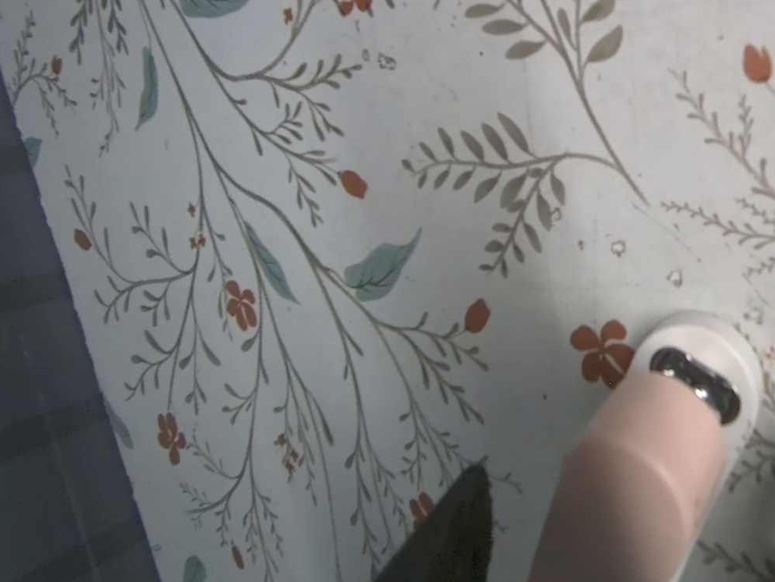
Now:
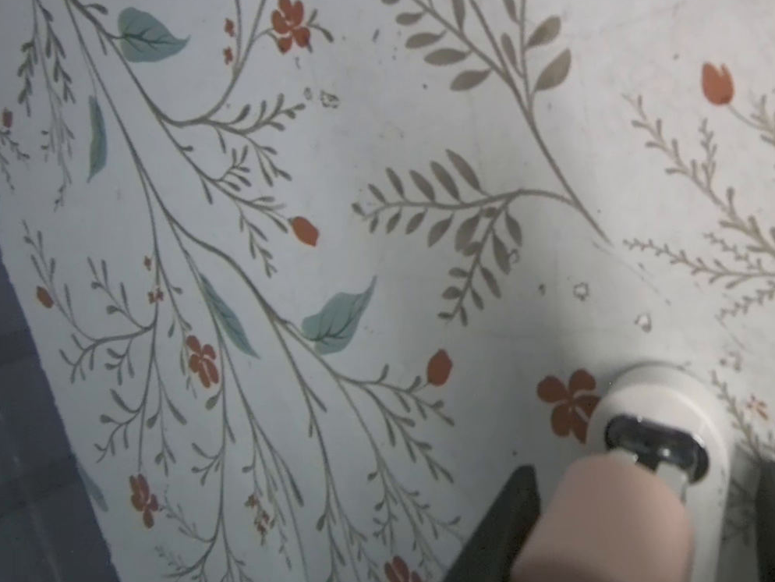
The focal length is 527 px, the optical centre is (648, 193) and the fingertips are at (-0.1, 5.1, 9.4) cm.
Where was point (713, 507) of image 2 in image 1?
[733, 443]
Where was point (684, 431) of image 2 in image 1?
[720, 373]
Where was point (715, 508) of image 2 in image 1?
[735, 444]
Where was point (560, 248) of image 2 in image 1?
[601, 208]
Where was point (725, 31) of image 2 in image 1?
[767, 17]
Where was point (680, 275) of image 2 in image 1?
[712, 236]
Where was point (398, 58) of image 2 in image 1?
[456, 26]
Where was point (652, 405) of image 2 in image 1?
[696, 345]
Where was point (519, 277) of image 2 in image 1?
[560, 233]
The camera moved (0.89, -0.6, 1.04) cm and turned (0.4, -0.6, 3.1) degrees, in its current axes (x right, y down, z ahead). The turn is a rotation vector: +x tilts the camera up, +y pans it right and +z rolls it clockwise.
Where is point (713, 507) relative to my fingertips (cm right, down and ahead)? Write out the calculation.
Same point in image 1: (733, 443)
Lens distortion: small
With the camera's turn undone = (733, 443) rotated by (-0.4, 0.6, -3.1) degrees = (753, 443)
Disparity in y = 443 - 507 = -64 px
Pixels from centre = 443 - 193 = 250 px
Depth = (focal length * move down - pixels from centre * move ahead) / disparity = (527 * (-0.6) - 250 * 1.04) / (-64) = (-316.2 - 260) / (-64) = -576.2 / (-64) = 9.0 cm
Right of the camera ~ 1.1 cm
Down from the camera ~ 5.0 cm
Offset = (right, down, depth) - fingertips = (1.1, 5.0, 9.0) - (-0.1, 5.1, 9.4) = (1.2, -0.1, -0.4) cm
Between the fingers? yes
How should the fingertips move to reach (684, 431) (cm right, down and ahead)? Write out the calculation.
Same point in image 1: (720, 373)
Lens distortion: small
With the camera's turn undone = (720, 373) rotated by (-0.4, 0.6, -3.1) degrees = (736, 373)
Disparity in y = 373 - 431 = -58 px
Pixels from centre = 373 - 193 = 180 px
Depth = (focal length * move down - pixels from centre * move ahead) / disparity = (527 * (-0.6) - 180 * 1.04) / (-58) = (-316.2 - 187.2) / (-58) = -503.4 / (-58) = 8.7 cm
Right of the camera ~ 0.6 cm
Down from the camera ~ 3.7 cm
Offset = (right, down, depth) - fingertips = (0.6, 3.7, 8.7) - (-0.1, 5.1, 9.4) = (0.7, -1.4, -0.7) cm
Between the fingers? maybe
